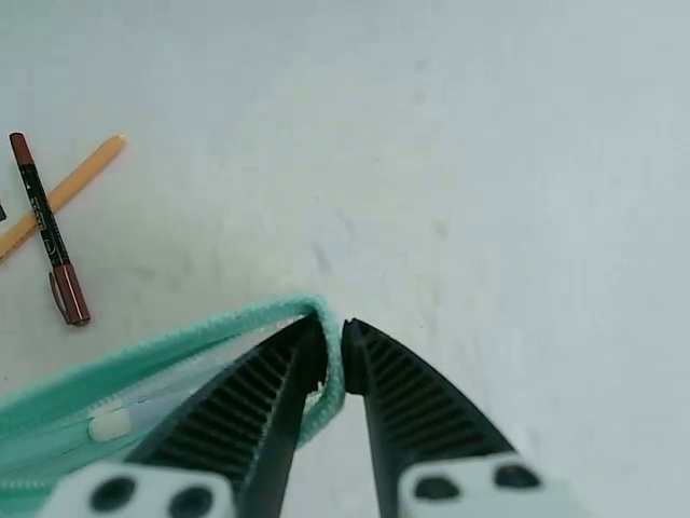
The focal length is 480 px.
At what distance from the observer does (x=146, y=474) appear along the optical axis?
0.08 meters

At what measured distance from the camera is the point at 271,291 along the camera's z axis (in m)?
0.31

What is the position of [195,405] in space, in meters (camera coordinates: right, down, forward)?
(-0.032, 0.029, 0.097)

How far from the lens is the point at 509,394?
30.4 cm

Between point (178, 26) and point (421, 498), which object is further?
point (178, 26)

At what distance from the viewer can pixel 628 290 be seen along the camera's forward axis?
0.31 metres

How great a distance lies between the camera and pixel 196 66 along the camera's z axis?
0.34 meters

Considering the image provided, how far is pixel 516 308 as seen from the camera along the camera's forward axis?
31.3 centimetres

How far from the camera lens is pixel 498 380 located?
306 mm

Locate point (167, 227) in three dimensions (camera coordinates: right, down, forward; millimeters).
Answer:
(-124, -21, 321)

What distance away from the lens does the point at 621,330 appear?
1.018ft

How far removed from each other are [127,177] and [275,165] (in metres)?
0.10

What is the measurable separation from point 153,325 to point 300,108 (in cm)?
17.3

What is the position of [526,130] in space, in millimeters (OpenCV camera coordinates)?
(116, -88, 332)

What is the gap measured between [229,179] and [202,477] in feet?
0.89

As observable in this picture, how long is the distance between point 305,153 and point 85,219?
0.497ft

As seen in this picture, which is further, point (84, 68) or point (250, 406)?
point (84, 68)

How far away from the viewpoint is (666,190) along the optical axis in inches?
12.79

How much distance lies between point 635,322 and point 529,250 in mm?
79

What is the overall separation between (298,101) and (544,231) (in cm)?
18.8

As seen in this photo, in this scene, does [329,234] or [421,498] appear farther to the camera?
[329,234]
